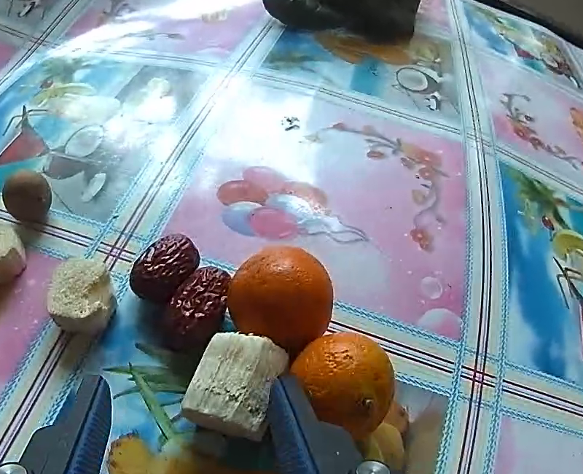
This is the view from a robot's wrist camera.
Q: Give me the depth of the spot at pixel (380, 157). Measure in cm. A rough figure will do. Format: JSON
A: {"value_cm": 22}
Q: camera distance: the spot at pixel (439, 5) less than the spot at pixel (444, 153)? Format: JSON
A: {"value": false}
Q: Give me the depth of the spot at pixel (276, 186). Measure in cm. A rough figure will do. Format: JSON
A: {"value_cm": 20}
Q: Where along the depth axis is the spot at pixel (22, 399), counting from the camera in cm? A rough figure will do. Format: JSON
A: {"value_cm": 13}
